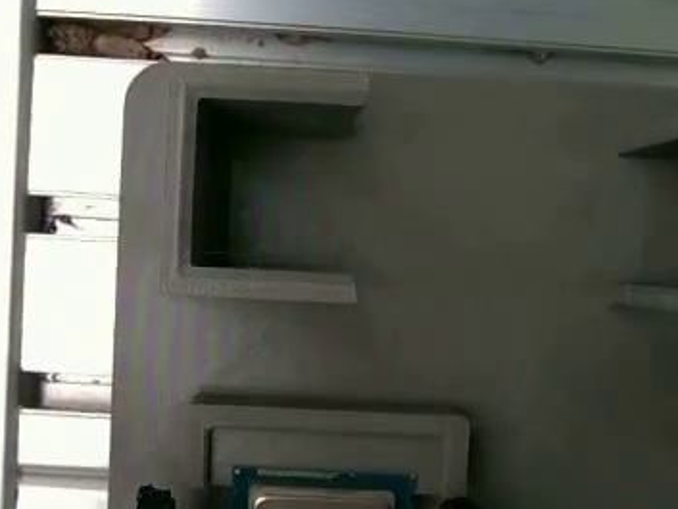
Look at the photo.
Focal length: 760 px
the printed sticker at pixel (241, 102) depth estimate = No printed sticker in this image.
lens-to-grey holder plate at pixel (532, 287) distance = 171 mm.
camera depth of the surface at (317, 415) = 158 mm.
